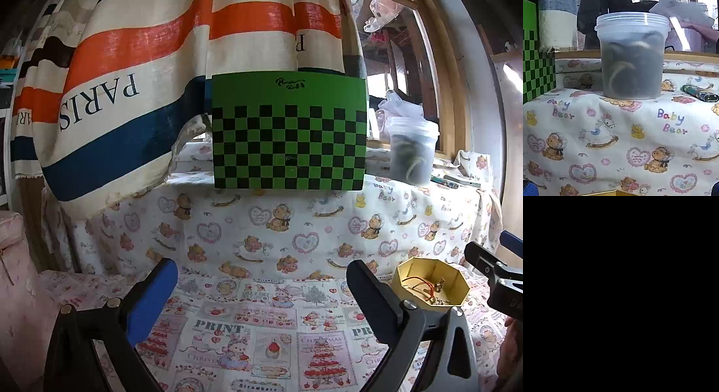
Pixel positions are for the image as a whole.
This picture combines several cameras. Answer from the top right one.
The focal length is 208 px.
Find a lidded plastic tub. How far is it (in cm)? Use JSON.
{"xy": [632, 56], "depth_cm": 23.1}
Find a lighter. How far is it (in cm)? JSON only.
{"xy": [699, 93], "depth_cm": 25.4}
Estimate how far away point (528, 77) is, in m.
0.237
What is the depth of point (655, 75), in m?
0.246
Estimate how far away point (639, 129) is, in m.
0.235
